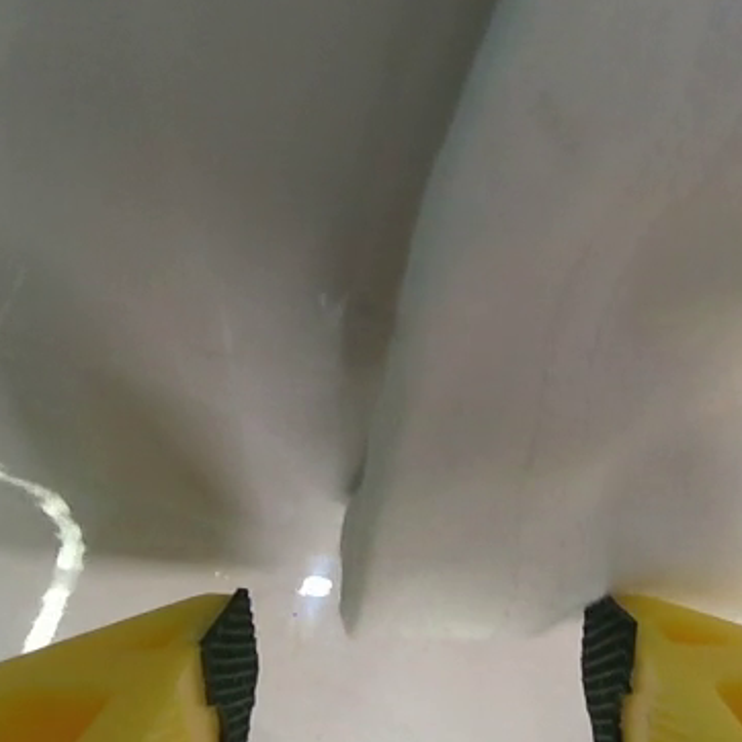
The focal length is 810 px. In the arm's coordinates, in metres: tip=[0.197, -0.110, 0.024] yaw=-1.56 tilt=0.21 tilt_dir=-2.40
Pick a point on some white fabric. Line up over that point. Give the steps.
White fabric: pixel (724, 359)
Spot straight below the gripper: (406, 565)
Offset right in the picture ≈ 0.034 m
Offset up in the picture ≈ 0.031 m
Picture right, in the arm's axes = (cos(yaw), sin(yaw)) = (cos(-1.56), sin(-1.56)) = (0.011, -1.000)
Picture up, in the arm's axes = (-sin(yaw), cos(yaw)) = (1.000, 0.011)
Move = offset right * picture right + offset up * picture up = 0.034 * (0.011, -1.000) + 0.031 * (1.000, 0.011) = (0.031, -0.034) m
Goal = tip + move = (0.197, -0.110) + (0.031, -0.034) = (0.228, -0.144) m
Length of the move = sqrt(0.031^2 + (-0.034)^2) = 0.046 m
Lined up already (within 0.02 m)? 0.046 >= 0.02, so no
